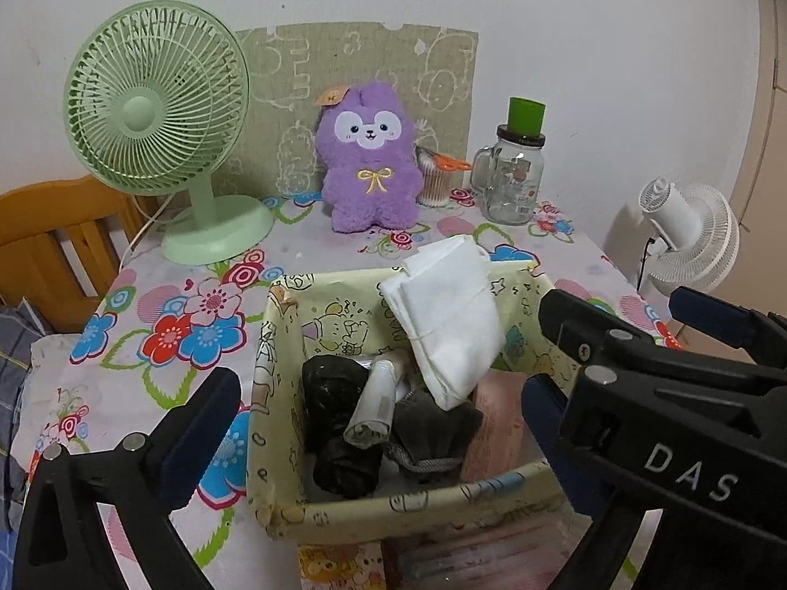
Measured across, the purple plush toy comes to 4.8 inches.
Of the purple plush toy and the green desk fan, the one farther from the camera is the purple plush toy.
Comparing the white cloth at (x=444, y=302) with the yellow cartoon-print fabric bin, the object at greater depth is the yellow cartoon-print fabric bin.
